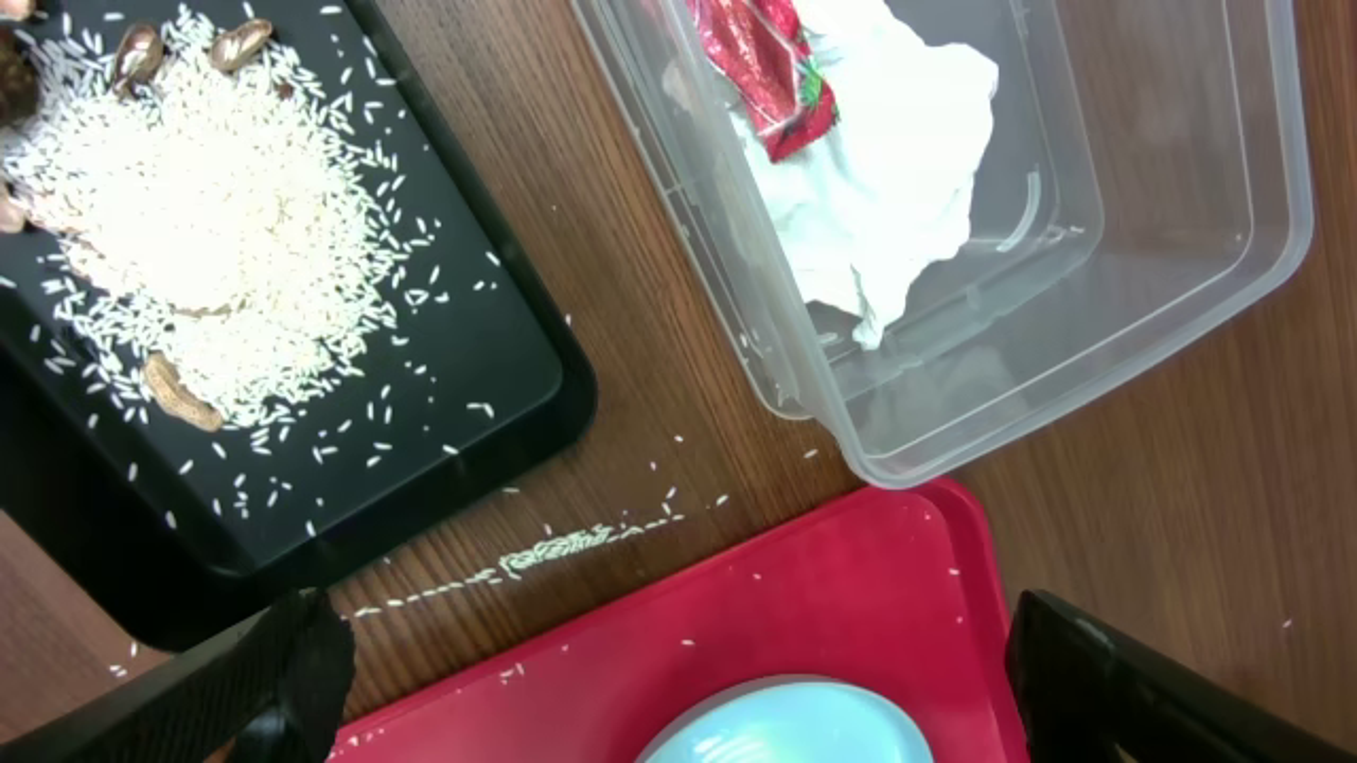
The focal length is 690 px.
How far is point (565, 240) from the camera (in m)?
0.283
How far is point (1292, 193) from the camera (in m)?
0.230
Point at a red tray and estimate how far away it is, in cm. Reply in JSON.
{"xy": [855, 600], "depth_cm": 35.3}
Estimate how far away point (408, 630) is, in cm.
30.5
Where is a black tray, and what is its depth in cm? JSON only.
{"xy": [185, 579], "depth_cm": 26.8}
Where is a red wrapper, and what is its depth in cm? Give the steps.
Pixel: (751, 32)
Edge pixels: (732, 81), (806, 44)
Size in the image = sqrt((806 - 732)**2 + (81 - 44)**2) = 83 px
Actual size ~ 2.8 cm
Distance from the camera = focal length * actual size / size in the image = 690 * 2.8 / 83 = 23.3 cm
